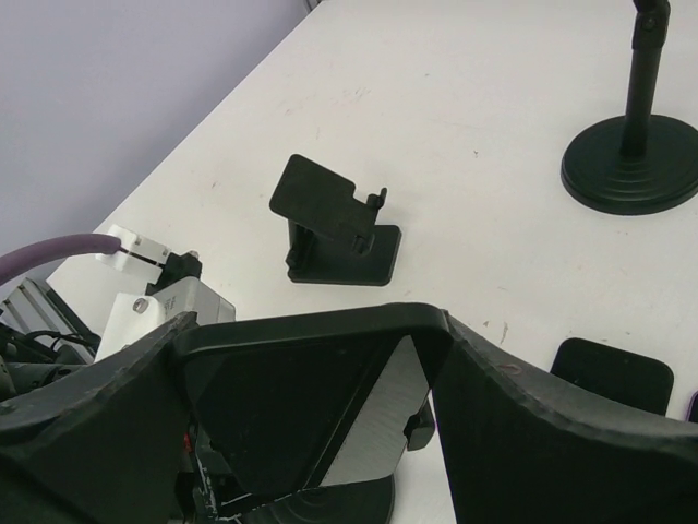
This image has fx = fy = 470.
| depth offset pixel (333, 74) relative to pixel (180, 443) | 624 millimetres |
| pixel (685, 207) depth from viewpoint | 402 millimetres |
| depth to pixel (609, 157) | 439 millimetres |
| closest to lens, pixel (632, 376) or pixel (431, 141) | pixel (632, 376) |
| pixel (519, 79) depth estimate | 570 millimetres |
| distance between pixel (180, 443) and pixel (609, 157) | 449 millimetres |
